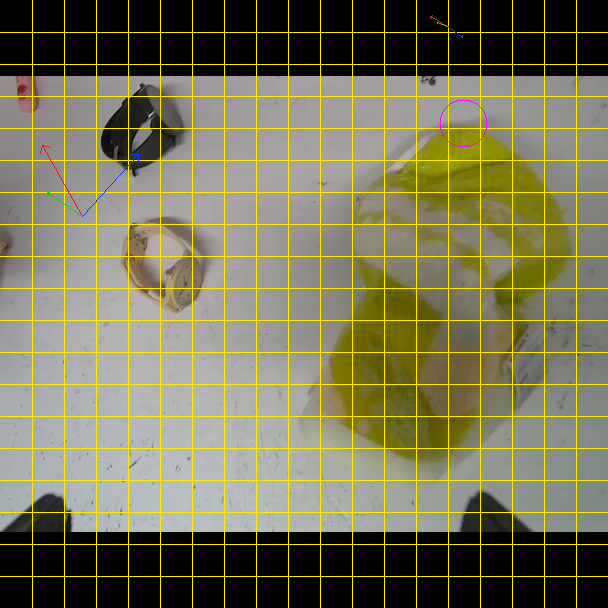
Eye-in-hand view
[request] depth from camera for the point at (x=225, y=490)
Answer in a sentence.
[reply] That's 25.6cm.
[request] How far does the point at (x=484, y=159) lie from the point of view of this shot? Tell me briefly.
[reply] About 24.5cm from the camera.
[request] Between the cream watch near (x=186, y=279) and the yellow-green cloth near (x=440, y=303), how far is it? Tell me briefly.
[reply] Estimated: 18.0cm.
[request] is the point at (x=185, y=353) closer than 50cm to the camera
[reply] yes
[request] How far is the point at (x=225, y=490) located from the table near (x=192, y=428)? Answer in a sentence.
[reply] I get 4.2cm.
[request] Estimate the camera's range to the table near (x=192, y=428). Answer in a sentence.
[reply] I'd estimate 26.7cm.
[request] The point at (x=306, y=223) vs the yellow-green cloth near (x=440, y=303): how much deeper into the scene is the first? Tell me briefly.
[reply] About 14.0cm.
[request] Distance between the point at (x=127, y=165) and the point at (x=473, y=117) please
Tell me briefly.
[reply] roughly 26.2cm
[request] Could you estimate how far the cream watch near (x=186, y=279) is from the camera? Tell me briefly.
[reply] 27.2cm, roughly.
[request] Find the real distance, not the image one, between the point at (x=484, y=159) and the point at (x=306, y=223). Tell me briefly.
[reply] Close to 11.6cm.
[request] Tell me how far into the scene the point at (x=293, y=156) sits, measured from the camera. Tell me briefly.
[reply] Looks like 30.3cm.
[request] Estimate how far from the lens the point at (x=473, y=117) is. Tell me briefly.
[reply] Somewhere near 29.2cm.
